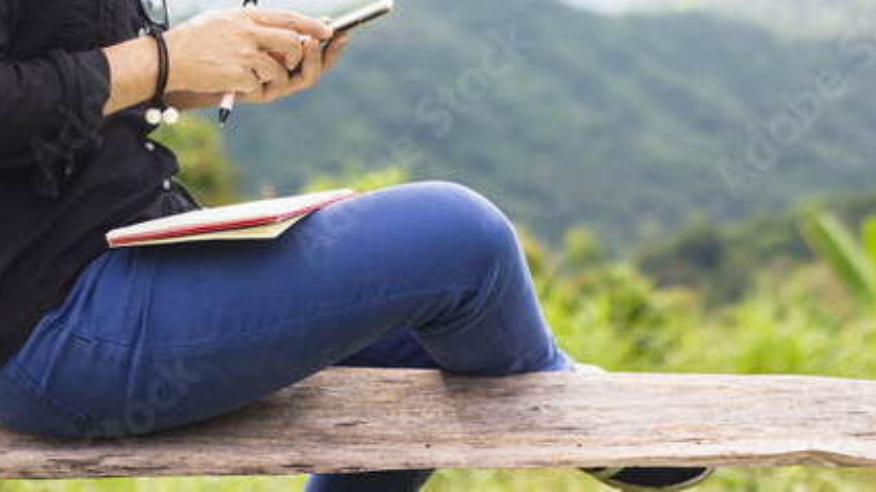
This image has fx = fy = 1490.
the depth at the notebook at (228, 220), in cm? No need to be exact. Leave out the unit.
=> 127
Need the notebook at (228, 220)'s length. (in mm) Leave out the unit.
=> 216
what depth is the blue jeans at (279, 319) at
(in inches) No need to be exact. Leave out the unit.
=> 51
